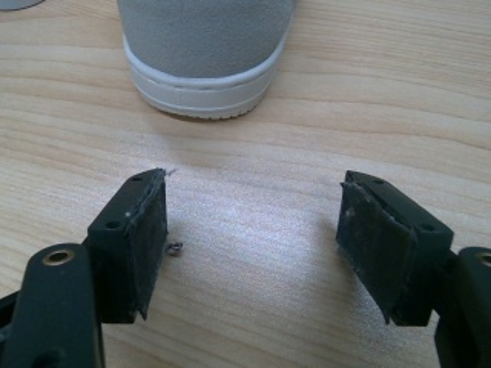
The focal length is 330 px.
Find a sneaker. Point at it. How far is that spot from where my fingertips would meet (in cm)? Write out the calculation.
Where the fingertips would meet: at (252, 209), depth ≈ 11.2 cm
Sneaker: at (203, 45), depth ≈ 10.0 cm
Ahead = object depth - fingertip depth = 10.0 - 11.2 = -1.2 cm
Right of the fingertips ≈ -1.6 cm
Down from the fingertips ≈ -5.0 cm
Straight-line distance = √(ahead² + right² + down²) = √((-1.2)² + (-1.6)² + (-5.0)²) = 5.4 cm
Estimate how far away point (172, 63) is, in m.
0.11
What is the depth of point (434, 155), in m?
0.12
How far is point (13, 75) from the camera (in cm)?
14.1
